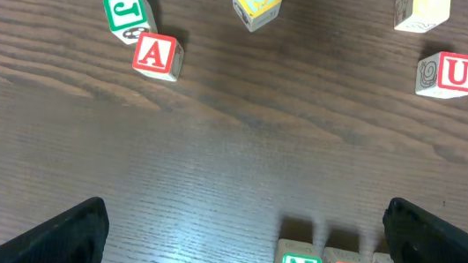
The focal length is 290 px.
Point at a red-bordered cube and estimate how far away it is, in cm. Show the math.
Pixel: (158, 56)
Edge pixels: (136, 51), (181, 61)
Span in pixels = sqrt((181 - 136)^2 + (61 - 51)^2) = 46 px
Real span ≈ 3.6 cm
Distance from the camera = focal length * real span / span in pixels = 290 * 3.6 / 46 = 22.7 cm
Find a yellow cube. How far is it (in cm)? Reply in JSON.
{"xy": [424, 2], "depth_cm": 22.7}
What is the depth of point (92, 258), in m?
0.09
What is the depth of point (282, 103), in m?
0.25
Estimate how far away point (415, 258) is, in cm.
7.5
